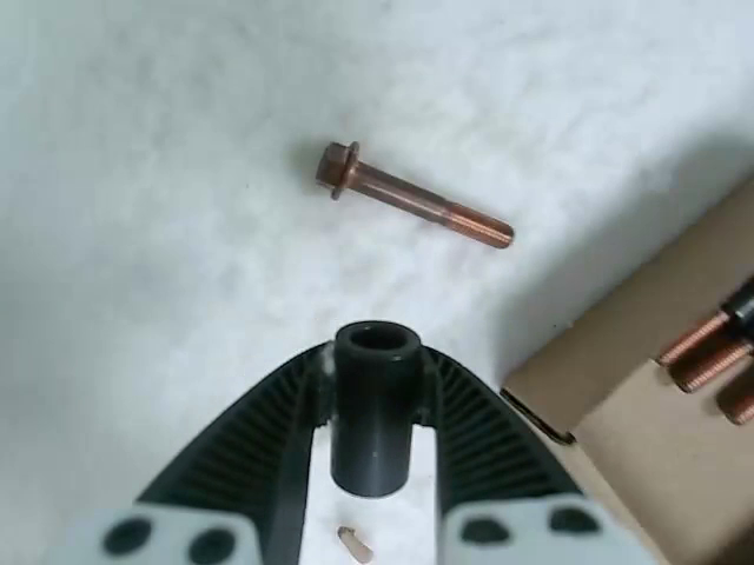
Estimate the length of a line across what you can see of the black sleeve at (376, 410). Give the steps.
Physical size ≈ 4.3 cm
Endpoints: (376, 321), (376, 497)
Apparent size = 497 - 321 = 176 px
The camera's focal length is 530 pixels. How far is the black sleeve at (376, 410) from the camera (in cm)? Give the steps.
Distance = focal length · physical size / apparent size = 530 · 4.3 / 176 = 12.9 cm
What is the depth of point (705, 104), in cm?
20.2
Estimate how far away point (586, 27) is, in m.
0.19
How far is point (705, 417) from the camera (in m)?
0.22
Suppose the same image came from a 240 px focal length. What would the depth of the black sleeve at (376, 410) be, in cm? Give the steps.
Distance = focal length · physical size / apparent size = 240 · 4.3 / 176 = 5.9 cm
